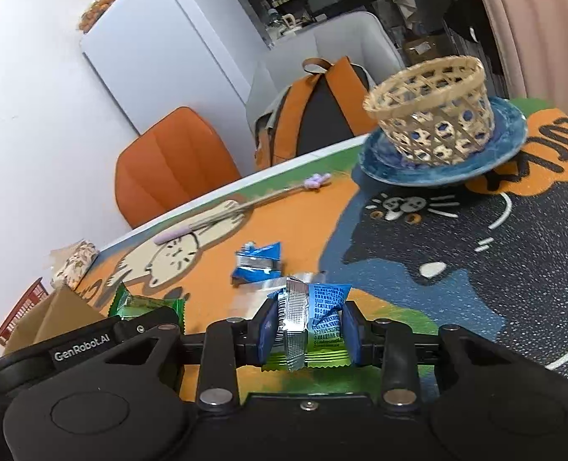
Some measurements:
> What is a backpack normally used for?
Carrying belongings on your back
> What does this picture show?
A black gripper is at a table with a colorful cartoon-style covering, where small shiny packets, a long thin stick and a woven basket on a blue plate are laid out, with chairs behind.
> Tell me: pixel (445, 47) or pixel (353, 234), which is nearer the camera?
pixel (353, 234)
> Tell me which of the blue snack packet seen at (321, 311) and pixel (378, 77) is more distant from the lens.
pixel (378, 77)
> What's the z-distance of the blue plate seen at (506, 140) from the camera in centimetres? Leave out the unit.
19.1
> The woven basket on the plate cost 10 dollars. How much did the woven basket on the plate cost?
10 dollars
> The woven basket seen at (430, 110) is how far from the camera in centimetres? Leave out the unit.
19.3
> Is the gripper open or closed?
Open
